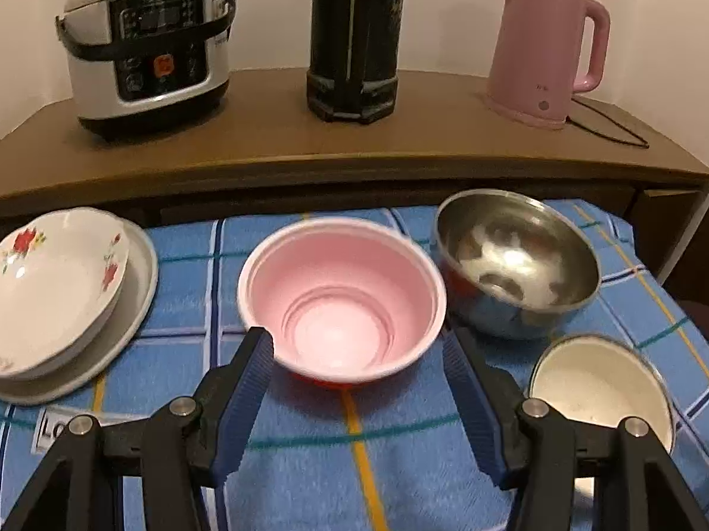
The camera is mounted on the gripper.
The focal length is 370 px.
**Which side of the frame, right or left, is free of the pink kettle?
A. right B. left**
B.

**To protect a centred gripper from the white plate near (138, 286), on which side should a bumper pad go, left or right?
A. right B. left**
B.

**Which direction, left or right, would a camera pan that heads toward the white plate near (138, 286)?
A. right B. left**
B.

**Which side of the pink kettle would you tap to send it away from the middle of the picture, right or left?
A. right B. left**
B.

